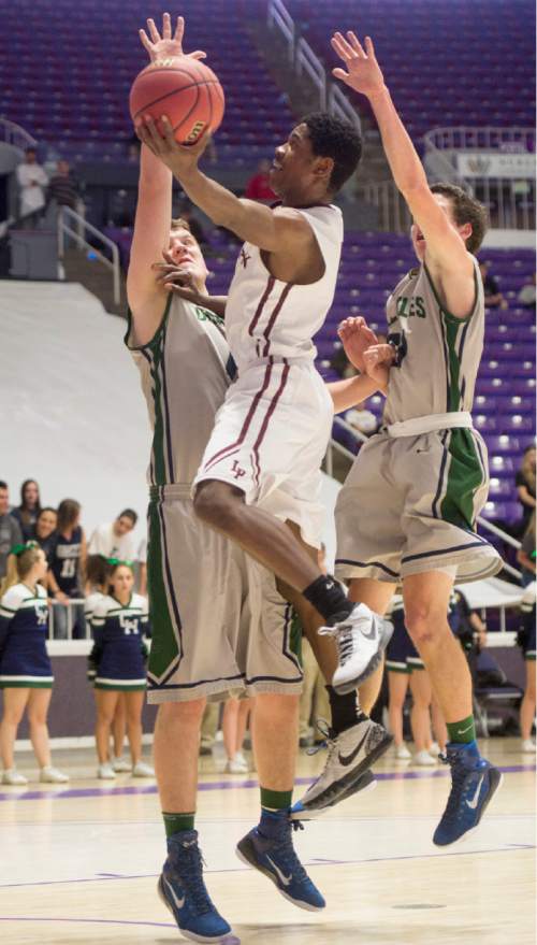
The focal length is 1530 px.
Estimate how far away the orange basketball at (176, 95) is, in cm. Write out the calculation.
Edges: (129, 100), (224, 100)
Actual size ≈ 27.2 cm
Size in the image = 224 − 129 = 95 px
Distance = focal length × actual size ÷ size in the image = 1530 × 27.2 ÷ 95 = 438.1 cm
